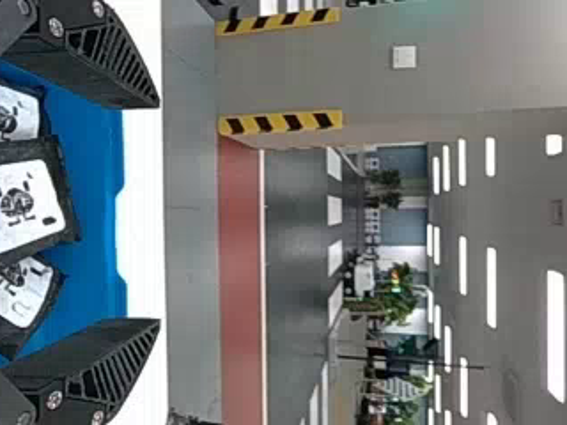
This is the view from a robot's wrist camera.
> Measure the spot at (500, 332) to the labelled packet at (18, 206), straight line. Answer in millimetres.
Just about 6494 millimetres.
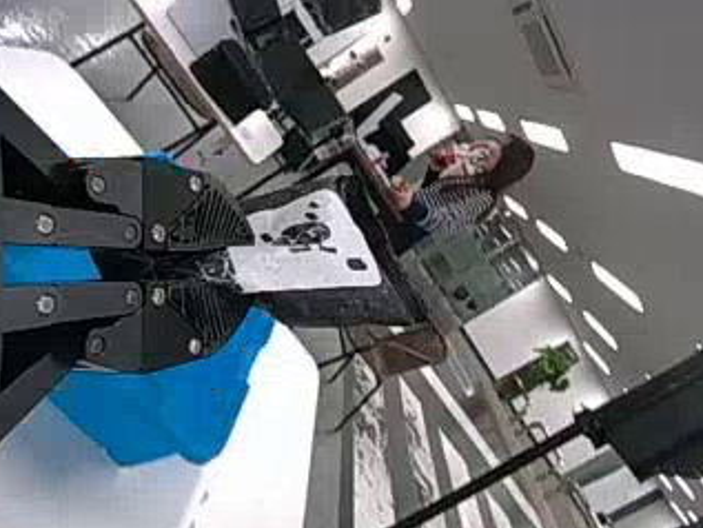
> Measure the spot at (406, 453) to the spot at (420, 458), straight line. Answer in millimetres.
Just about 261 millimetres.
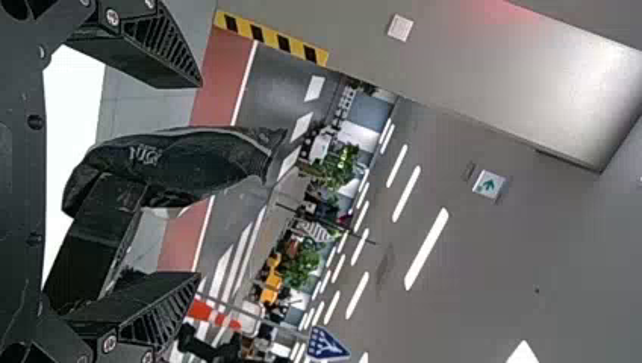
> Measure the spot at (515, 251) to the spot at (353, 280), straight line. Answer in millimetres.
Just about 6506 millimetres.
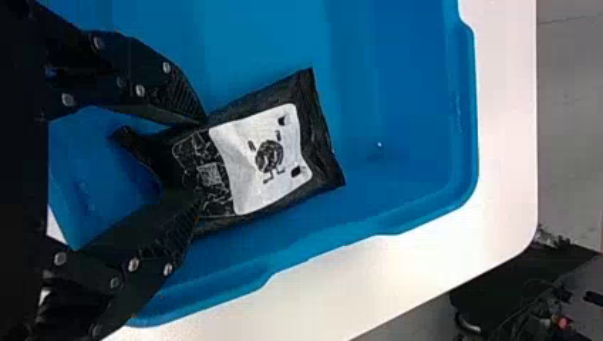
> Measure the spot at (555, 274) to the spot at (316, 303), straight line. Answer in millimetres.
Just about 1373 millimetres.
